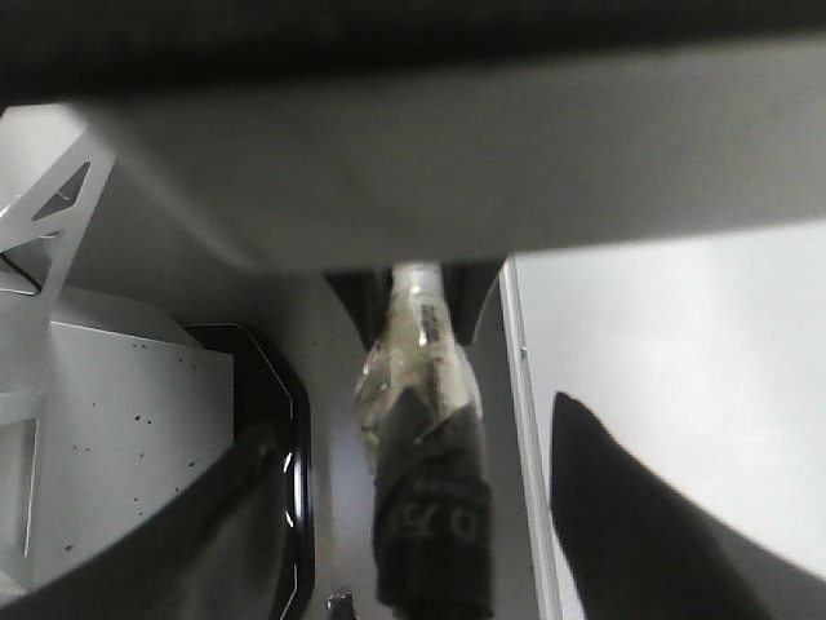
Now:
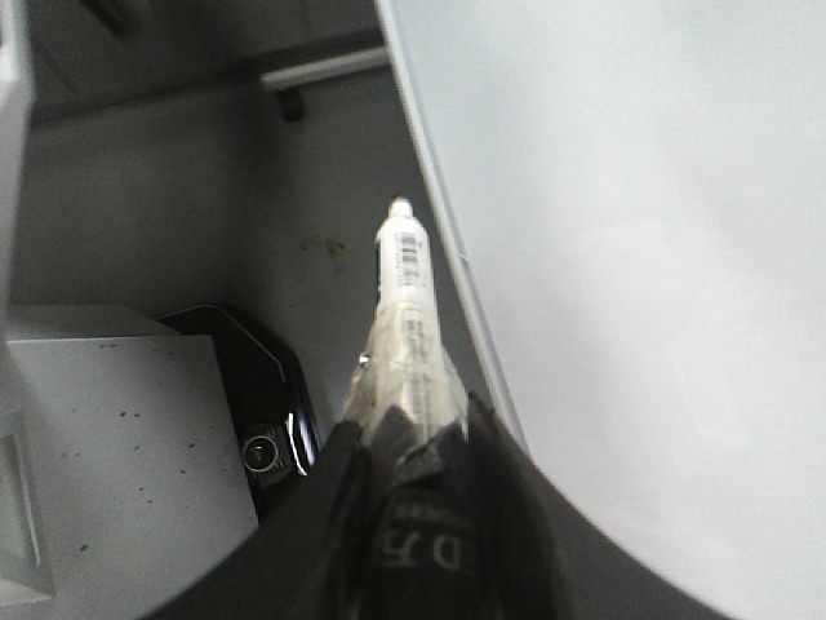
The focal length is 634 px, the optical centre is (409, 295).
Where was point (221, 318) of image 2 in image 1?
[245, 340]
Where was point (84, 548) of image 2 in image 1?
[69, 548]
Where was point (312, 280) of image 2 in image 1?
[340, 323]
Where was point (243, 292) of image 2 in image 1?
[270, 319]
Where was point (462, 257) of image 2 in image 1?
[522, 349]
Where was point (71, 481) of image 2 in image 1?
[74, 475]
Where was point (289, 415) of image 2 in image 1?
[288, 454]
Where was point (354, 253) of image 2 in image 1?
hidden
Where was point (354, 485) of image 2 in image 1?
on the gripper
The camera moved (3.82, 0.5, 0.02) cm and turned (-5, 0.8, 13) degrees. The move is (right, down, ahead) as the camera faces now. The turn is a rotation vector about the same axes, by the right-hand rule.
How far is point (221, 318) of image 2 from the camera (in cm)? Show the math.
Match in image 1: (245, 340)
Lens distortion: small
Corrected for the turn = (245, 340) rotated by (5, -0.8, -13) degrees = (245, 322)
Shift in x = 245 − 221 = 24 px
Pixels from centre = 245 − 409 = -164 px
Depth = (focal length × move right − pixels from centre × move ahead) / shift = (634 × 3.82 − (-164) × 0.02) / 24 = (2421.88 − (-3.28)) / 24 = 2425.16 / 24 = 101.0 cm
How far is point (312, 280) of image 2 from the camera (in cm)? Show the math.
Match in image 1: (340, 323)
Lens distortion: small
Corrected for the turn = (340, 323) rotated by (5, -0.8, -13) degrees = (333, 284)
Shift in x = 333 − 312 = 21 px
Pixels from centre = 333 − 409 = -76 px
Depth = (focal length × move right − pixels from centre × move ahead) / shift = (634 × 3.82 − (-76) × 0.02) / 21 = (2421.88 − (-1.52)) / 21 = 2423.4 / 21 = 115.4 cm
